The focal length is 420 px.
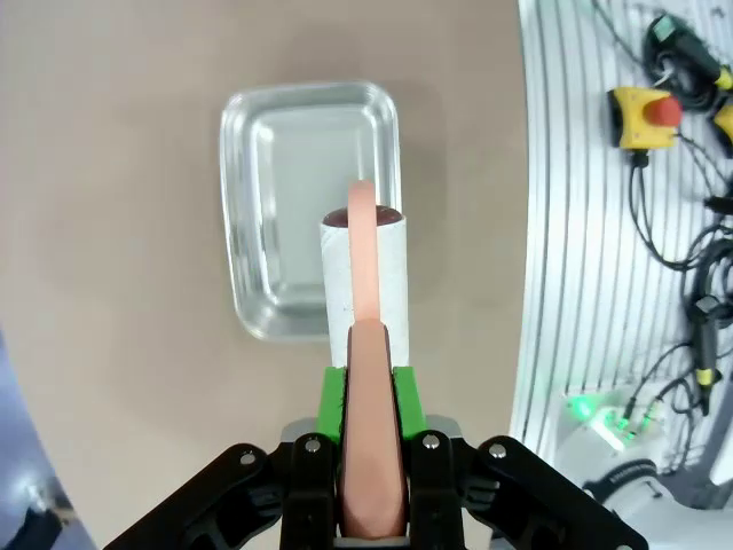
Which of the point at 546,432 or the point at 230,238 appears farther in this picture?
the point at 546,432

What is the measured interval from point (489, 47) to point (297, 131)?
0.598 feet

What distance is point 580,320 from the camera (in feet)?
1.75

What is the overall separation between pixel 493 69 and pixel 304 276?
0.25 metres

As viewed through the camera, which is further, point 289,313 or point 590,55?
point 590,55

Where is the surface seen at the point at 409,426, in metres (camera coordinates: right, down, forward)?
(0.012, 0.040, 0.111)

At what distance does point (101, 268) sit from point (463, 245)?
34.5 cm

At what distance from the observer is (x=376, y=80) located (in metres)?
0.32

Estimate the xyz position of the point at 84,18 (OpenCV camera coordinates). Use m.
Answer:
(-0.284, -0.264, 0.288)

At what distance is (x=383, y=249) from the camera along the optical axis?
0.18 m

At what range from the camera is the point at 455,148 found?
1.094 feet

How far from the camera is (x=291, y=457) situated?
4.04 inches

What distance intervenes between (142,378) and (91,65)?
322mm

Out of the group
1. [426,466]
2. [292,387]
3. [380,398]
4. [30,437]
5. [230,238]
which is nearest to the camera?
[426,466]

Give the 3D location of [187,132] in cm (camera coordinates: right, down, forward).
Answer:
(-15.5, -13.0, 32.5)

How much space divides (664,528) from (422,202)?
1.499ft

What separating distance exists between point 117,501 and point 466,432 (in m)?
0.46

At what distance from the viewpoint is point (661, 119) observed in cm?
37.6

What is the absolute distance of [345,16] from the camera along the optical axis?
0.995ft

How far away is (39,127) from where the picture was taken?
1.028 feet

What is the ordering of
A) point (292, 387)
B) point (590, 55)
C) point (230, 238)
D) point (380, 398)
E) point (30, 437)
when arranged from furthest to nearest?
point (30, 437) → point (590, 55) → point (292, 387) → point (230, 238) → point (380, 398)

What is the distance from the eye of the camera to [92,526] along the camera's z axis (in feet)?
1.46
